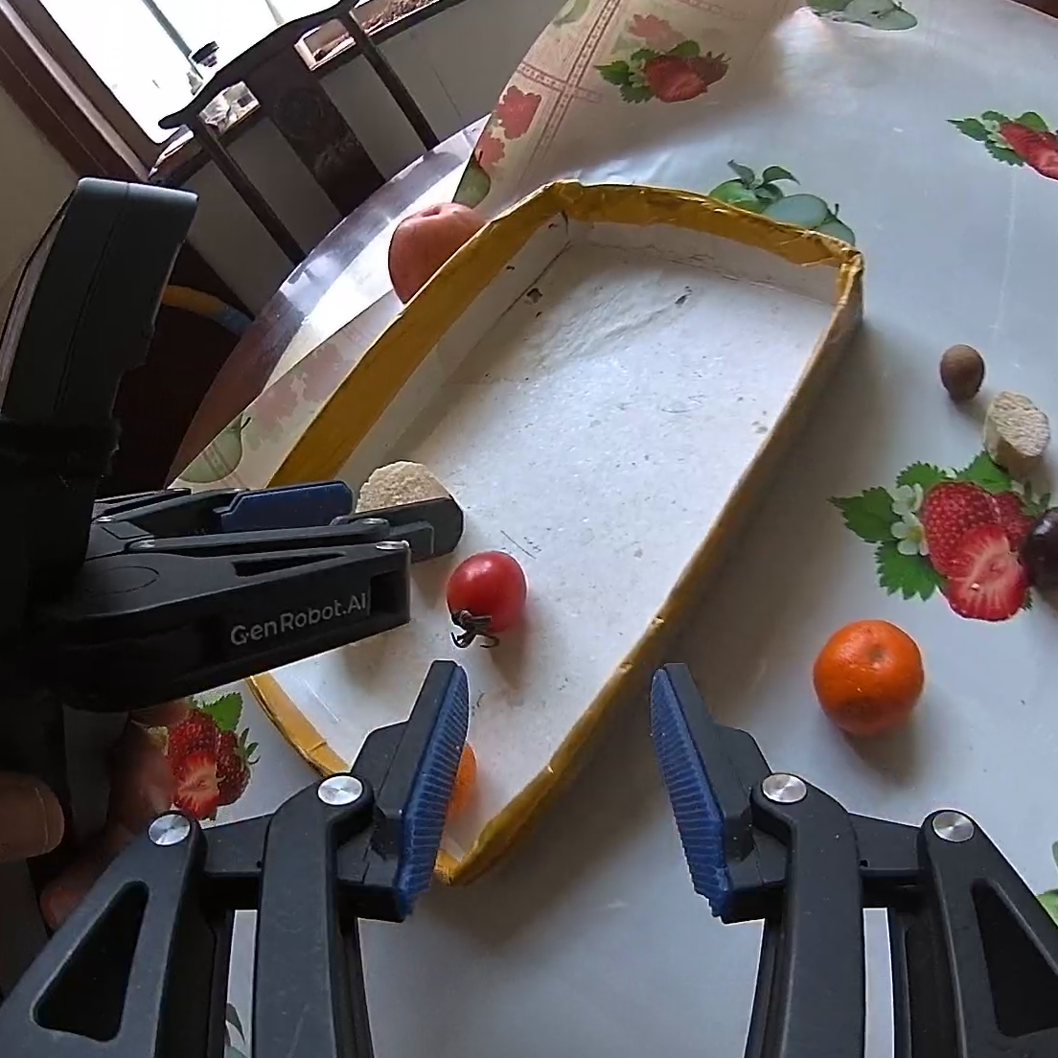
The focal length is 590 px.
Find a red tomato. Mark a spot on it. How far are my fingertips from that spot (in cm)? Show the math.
Where the fingertips would meet: pixel (558, 689), depth ≈ 12.9 cm
Red tomato: pixel (487, 586), depth ≈ 21.1 cm
Ahead = object depth − fingertip depth = 21.1 − 12.9 = 8.2 cm
Right of the fingertips ≈ -2.5 cm
Down from the fingertips ≈ -1.5 cm
Total distance = √(ahead² + right² + down²) = √(8.2² + (-2.5)² + (-1.5)²) = 8.7 cm
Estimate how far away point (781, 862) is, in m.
0.064
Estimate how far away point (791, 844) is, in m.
0.064
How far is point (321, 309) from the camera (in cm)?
49.8
